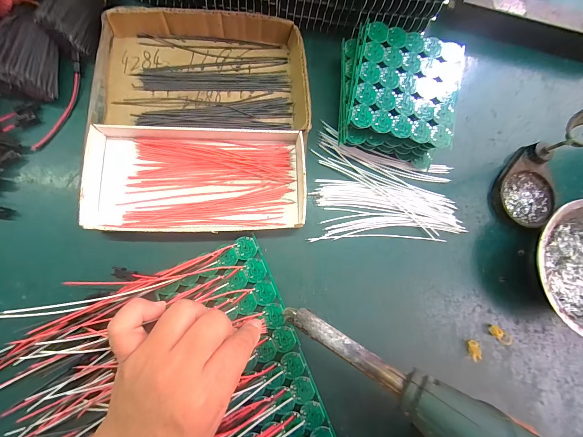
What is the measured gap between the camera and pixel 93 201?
23.5cm

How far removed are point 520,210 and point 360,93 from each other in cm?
21.3

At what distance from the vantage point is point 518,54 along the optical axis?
32.4 centimetres

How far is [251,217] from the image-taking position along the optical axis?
25.6 centimetres

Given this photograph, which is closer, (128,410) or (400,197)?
(128,410)

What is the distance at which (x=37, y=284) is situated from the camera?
23.0 cm

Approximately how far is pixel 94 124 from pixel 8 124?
0.080 m

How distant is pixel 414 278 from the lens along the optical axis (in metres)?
0.273

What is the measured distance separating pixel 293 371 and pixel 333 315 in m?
0.060

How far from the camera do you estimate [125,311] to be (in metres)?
0.171

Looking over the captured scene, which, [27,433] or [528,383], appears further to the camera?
[528,383]

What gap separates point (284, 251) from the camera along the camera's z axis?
0.259m

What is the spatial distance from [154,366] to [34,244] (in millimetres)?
172

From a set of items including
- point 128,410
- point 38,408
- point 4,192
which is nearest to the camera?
point 128,410

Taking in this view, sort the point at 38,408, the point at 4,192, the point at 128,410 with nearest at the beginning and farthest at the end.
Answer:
the point at 128,410, the point at 38,408, the point at 4,192

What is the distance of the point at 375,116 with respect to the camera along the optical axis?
0.240 meters

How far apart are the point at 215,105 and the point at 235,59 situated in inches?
2.17

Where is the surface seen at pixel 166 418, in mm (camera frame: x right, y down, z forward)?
(-71, 114, 152)

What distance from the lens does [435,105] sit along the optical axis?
0.246 metres

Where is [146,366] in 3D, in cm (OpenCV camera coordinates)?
(-8.9, 9.1, 16.5)

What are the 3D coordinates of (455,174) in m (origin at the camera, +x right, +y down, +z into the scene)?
(0.185, -0.050, 0.304)

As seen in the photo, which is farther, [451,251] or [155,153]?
[451,251]

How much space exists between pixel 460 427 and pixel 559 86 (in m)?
0.386
